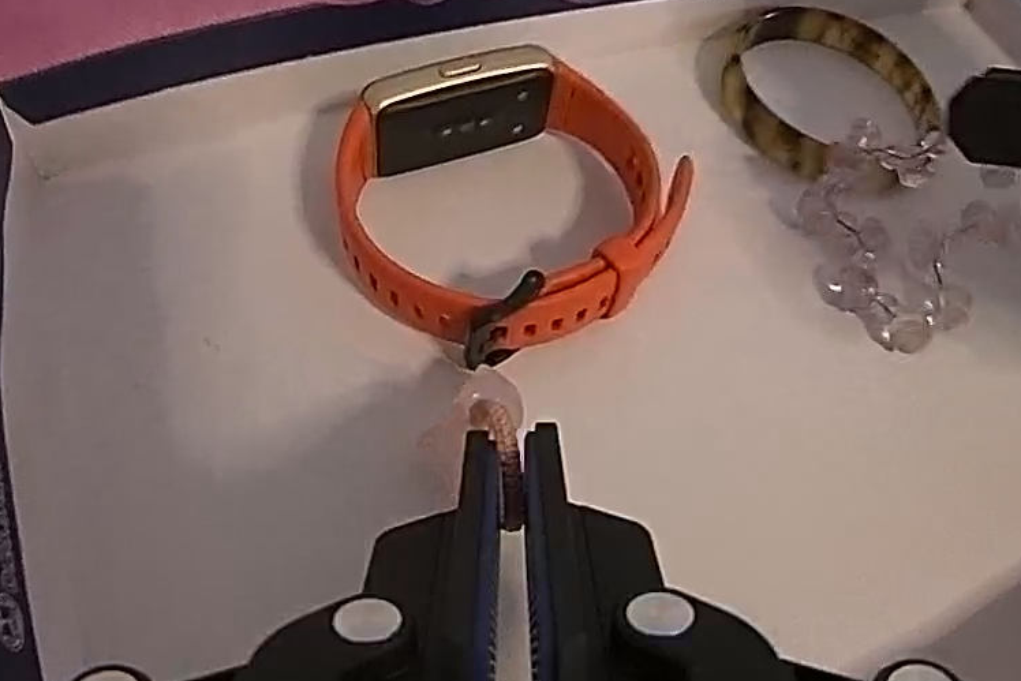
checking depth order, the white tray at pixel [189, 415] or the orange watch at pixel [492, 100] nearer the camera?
the white tray

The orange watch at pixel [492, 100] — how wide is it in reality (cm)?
roughly 6.6cm

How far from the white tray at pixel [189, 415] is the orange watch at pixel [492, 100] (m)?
roughly 0.088m

